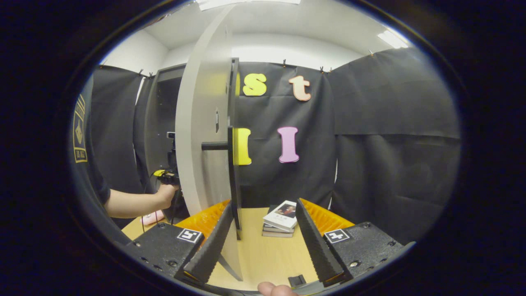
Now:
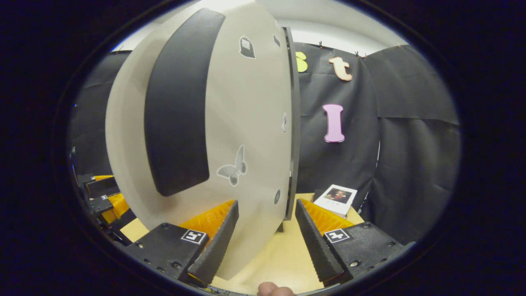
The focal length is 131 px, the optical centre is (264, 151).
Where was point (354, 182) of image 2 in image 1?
[312, 196]
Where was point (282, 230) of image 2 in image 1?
[239, 238]
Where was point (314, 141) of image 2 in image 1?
[270, 162]
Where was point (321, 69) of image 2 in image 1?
[280, 90]
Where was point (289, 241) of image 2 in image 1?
[247, 248]
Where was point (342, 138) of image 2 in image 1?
[296, 158]
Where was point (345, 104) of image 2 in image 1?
[300, 125]
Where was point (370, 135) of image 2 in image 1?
[327, 153]
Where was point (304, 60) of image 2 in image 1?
[263, 82]
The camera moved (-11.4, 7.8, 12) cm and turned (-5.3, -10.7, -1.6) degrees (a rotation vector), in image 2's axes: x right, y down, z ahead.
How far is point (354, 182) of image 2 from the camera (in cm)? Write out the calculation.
Match in image 1: (312, 196)
Lens distortion: too large to triangulate
Depth by eye ≈ 83.0 cm
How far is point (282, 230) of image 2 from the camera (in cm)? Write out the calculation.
Match in image 1: (239, 238)
Lens distortion: too large to triangulate
Depth by eye ≈ 46.7 cm
